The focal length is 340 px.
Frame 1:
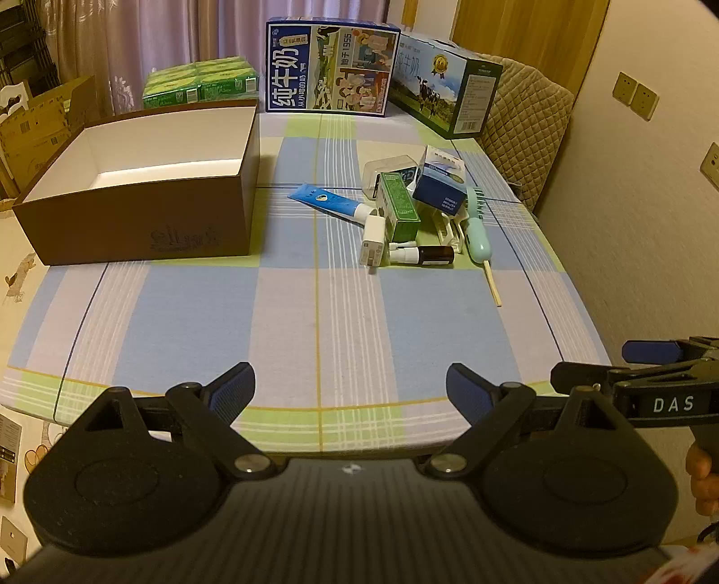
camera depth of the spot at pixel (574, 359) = 13.9 inches
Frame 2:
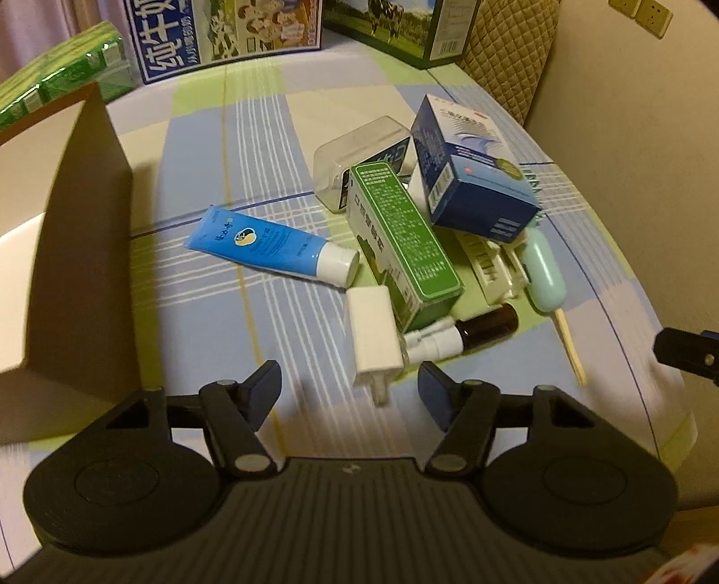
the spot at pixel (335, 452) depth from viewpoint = 7.3 inches
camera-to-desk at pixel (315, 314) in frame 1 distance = 14.3 inches
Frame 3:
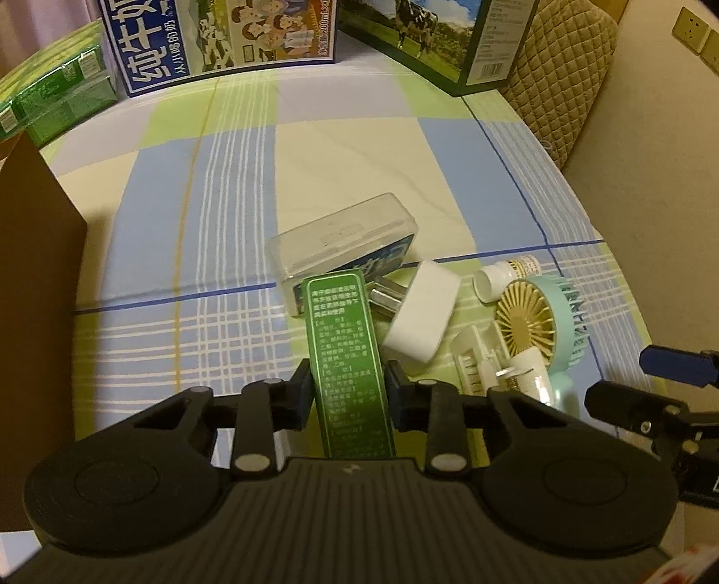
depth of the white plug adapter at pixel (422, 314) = 6.6 inches
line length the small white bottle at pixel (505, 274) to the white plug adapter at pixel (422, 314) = 3.3 inches
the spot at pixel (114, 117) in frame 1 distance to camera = 16.4 inches
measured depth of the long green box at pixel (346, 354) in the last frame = 5.3 inches
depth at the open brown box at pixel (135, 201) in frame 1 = 12.1 inches
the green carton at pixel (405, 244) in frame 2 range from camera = 7.7 inches
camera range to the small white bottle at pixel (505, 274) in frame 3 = 8.2 inches
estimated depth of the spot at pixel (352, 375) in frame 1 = 12.7 inches
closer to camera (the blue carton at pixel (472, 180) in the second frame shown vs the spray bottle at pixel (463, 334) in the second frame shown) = the blue carton
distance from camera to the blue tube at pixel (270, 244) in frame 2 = 9.5 inches
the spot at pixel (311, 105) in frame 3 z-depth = 12.4 inches
